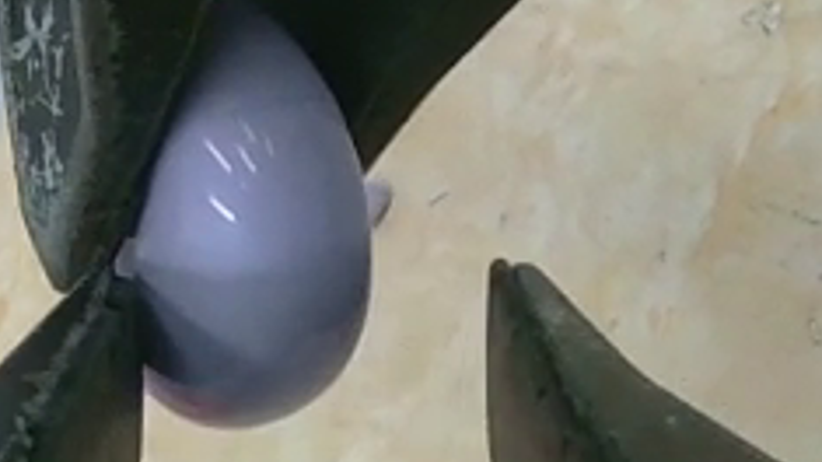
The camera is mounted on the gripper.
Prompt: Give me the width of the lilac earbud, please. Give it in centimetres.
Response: 2.3 cm.

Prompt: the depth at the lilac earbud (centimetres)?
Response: 13.2 cm.

